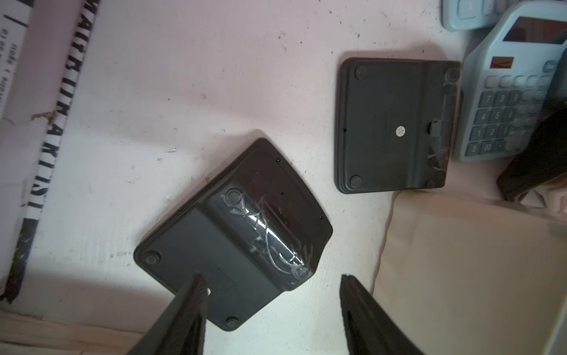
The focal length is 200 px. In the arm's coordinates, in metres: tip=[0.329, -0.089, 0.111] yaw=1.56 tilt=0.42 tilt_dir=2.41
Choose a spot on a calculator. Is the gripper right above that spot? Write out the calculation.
Calculator: at (508, 68)
Where the gripper would land: (260, 226)
Gap right in the image ≈ 0.266 m
Gap up in the image ≈ 0.133 m
Image right, in the arm's axes = (cos(yaw), sin(yaw)) = (cos(1.56), sin(1.56)) = (0.011, 1.000)
Image up, in the arm's axes = (-sin(yaw), cos(yaw)) = (-1.000, 0.011)
Move = gap right × image right + gap up × image up = 0.266 × (0.011, 1.000) + 0.133 × (-1.000, 0.011) = (-0.130, 0.267) m
Target = tip + move = (0.329, -0.089) + (-0.130, 0.267) = (0.199, 0.178) m
Distance to move = √((-0.130)² + 0.267²) = 0.297 m
Lined up (within 0.02 m)? 0.297 ≥ 0.02, so no
